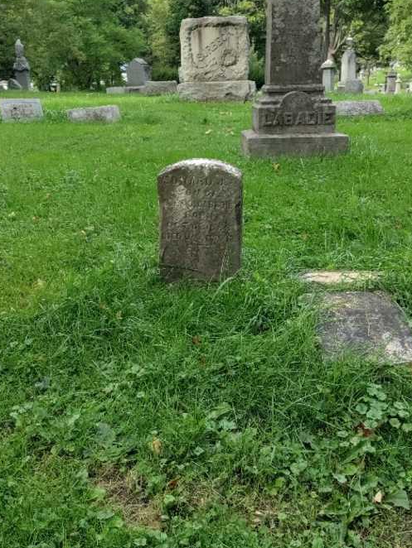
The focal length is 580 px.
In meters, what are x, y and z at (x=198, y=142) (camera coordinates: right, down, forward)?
(-0.12, -2.06, 8.91)

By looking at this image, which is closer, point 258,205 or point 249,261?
point 249,261

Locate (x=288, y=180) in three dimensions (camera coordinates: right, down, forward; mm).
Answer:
(901, -1037, 6267)

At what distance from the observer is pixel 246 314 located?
3369 millimetres

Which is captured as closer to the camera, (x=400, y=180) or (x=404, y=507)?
(x=404, y=507)

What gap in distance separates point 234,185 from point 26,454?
6.38ft

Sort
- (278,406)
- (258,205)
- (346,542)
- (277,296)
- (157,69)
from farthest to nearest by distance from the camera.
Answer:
(157,69) > (258,205) > (277,296) > (278,406) > (346,542)

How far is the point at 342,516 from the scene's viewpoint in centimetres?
225

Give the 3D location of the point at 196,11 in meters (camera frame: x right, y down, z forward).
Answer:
(-0.60, -15.70, 33.45)

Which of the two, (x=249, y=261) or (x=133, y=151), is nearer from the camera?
(x=249, y=261)

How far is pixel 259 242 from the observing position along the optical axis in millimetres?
4350

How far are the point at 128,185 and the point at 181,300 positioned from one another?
2859mm

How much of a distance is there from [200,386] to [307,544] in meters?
0.94

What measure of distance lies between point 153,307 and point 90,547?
1.58m

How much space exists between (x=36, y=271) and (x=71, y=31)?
25.0 m

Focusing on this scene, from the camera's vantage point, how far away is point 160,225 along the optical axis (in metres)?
3.69

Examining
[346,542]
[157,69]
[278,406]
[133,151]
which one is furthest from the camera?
[157,69]

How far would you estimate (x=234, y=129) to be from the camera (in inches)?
410

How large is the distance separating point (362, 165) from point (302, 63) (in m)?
1.77

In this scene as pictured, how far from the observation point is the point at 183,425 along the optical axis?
2.63 meters

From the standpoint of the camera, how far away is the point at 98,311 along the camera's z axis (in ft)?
11.2

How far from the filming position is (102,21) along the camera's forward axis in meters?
29.7

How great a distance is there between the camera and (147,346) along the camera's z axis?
3133mm
